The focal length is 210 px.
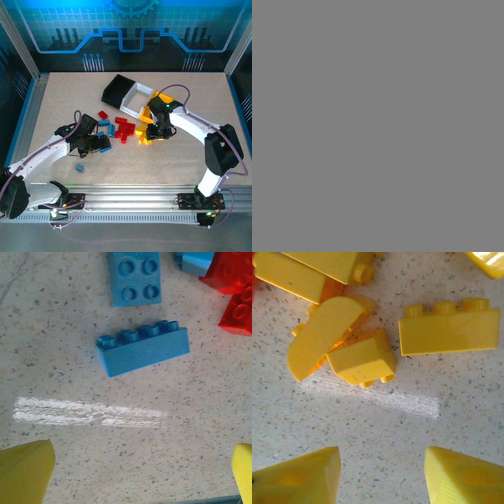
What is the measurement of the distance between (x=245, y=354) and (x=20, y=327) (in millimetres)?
205

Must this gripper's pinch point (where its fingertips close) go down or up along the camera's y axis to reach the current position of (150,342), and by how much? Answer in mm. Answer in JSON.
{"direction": "up", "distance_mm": 58}

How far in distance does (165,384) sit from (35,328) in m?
0.116

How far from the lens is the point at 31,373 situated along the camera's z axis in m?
0.154

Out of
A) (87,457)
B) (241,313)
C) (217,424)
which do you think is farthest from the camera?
(217,424)

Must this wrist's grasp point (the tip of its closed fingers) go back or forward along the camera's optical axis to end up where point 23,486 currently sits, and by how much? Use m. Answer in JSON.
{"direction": "back", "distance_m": 0.018}

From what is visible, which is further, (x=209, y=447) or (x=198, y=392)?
(x=209, y=447)

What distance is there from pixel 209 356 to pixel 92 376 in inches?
4.41

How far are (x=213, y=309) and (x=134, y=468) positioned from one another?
172mm

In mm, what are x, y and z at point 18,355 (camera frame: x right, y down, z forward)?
(-76, -16, 148)

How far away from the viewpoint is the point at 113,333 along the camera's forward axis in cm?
16.2

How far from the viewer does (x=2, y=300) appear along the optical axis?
136 millimetres

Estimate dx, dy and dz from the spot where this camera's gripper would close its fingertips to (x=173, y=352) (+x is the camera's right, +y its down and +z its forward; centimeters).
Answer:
(2.7, -5.2, 5.2)

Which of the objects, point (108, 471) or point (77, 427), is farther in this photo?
point (108, 471)

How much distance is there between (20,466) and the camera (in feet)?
0.237

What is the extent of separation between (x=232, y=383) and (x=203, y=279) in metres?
0.111

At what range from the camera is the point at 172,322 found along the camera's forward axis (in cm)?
14.4

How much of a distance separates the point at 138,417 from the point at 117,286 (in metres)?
0.113

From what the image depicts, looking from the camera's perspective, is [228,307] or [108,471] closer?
[228,307]

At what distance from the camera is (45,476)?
8.9cm

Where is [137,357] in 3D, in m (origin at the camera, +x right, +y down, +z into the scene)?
(0.008, -0.014, 0.139)

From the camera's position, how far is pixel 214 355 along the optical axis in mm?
194

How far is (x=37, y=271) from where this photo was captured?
13.6cm

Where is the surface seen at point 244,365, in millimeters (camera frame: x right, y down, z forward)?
(126, -13, 208)

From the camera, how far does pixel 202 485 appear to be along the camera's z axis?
0.247 m

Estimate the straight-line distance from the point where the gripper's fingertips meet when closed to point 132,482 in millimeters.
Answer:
142

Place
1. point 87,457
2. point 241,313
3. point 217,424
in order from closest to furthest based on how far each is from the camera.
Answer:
point 241,313
point 87,457
point 217,424
